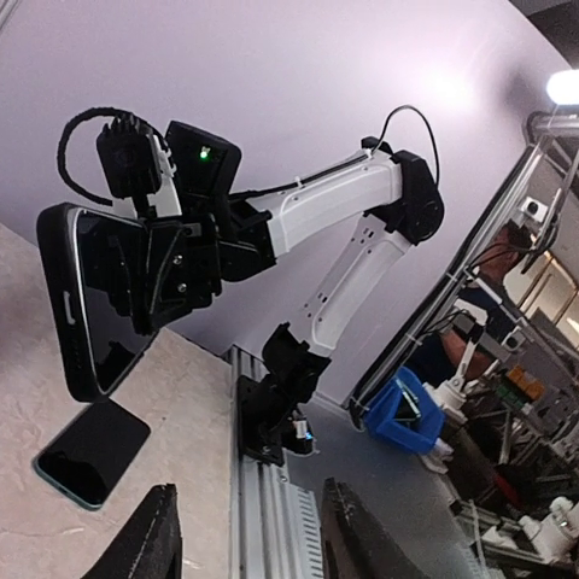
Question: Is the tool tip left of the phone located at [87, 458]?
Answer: no

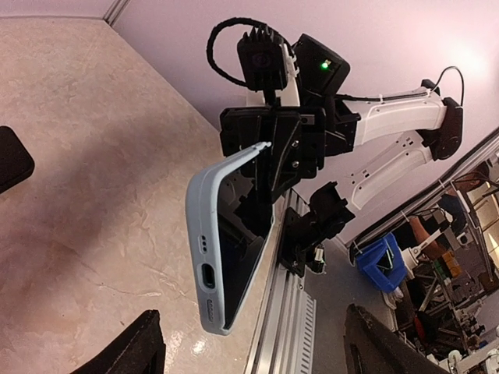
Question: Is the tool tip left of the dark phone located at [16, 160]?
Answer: no

